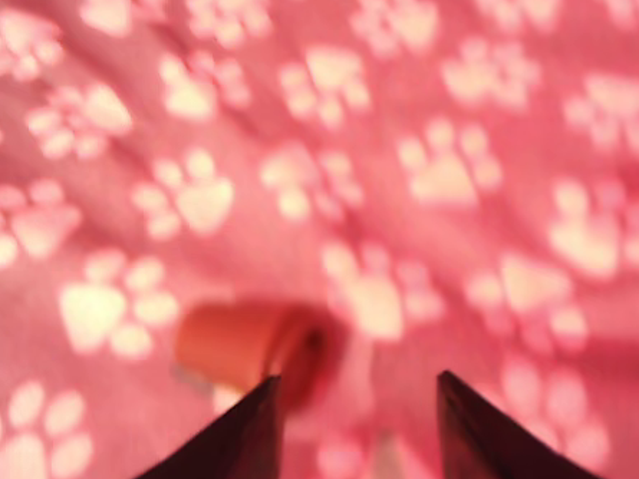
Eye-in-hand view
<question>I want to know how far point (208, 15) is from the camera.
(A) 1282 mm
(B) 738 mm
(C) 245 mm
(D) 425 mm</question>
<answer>(C) 245 mm</answer>
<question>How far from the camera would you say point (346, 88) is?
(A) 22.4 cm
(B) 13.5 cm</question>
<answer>(A) 22.4 cm</answer>
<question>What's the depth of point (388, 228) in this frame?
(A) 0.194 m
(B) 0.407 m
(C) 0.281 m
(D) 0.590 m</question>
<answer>(A) 0.194 m</answer>
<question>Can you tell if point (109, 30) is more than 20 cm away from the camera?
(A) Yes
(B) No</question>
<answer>(A) Yes</answer>
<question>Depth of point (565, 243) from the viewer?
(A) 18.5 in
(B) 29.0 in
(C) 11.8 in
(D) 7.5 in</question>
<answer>(D) 7.5 in</answer>
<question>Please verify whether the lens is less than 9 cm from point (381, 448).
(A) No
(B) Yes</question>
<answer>(A) No</answer>
